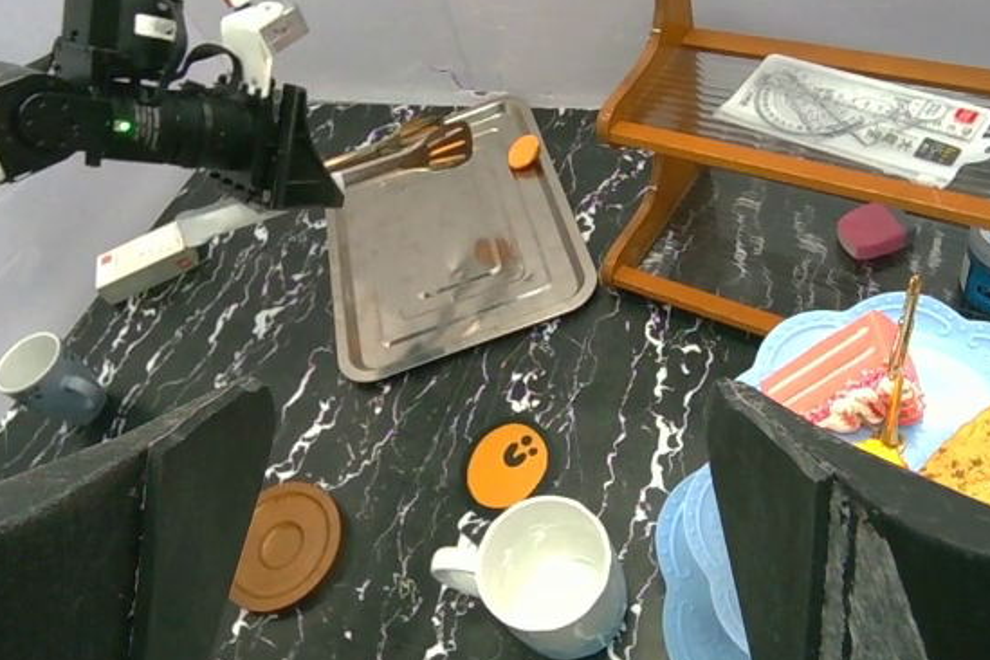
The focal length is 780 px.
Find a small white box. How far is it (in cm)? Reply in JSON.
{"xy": [154, 258], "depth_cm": 88.3}
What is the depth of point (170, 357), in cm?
82.9
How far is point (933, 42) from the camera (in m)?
0.662
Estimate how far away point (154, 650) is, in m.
0.102
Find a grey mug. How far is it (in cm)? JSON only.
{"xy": [42, 377], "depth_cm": 73.1}
